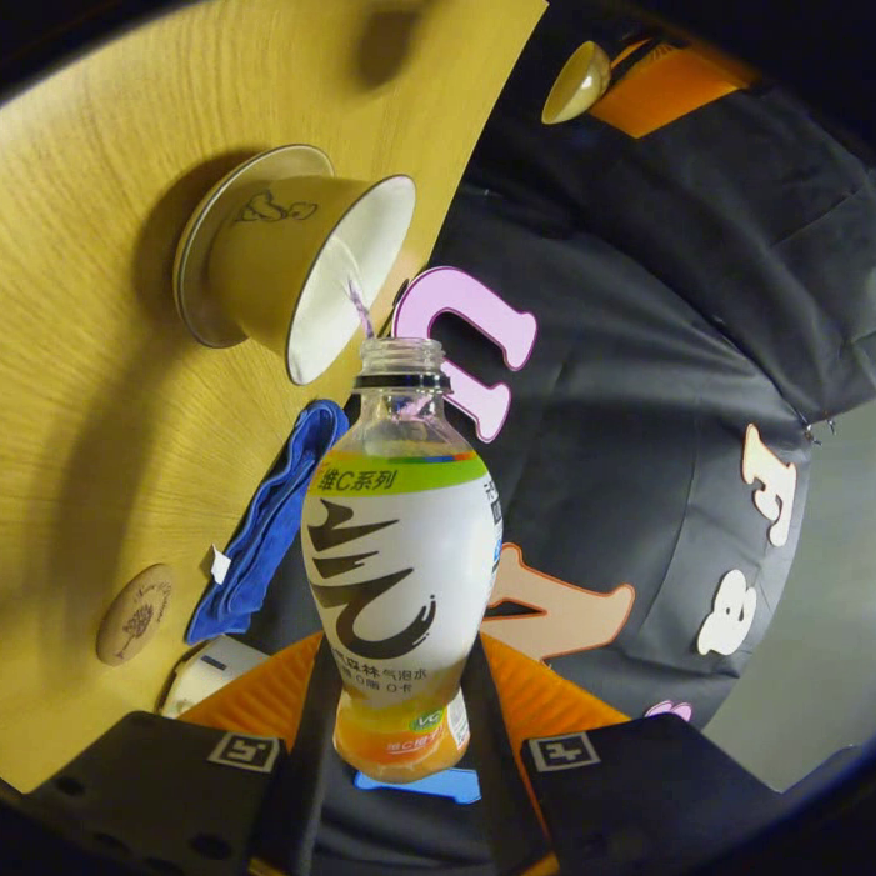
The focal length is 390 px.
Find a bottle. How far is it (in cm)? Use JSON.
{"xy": [399, 504], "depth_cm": 8.7}
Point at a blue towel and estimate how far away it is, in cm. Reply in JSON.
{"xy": [271, 520], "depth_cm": 39.2}
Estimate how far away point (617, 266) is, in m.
0.586
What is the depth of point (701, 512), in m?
0.675
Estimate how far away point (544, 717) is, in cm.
7.7
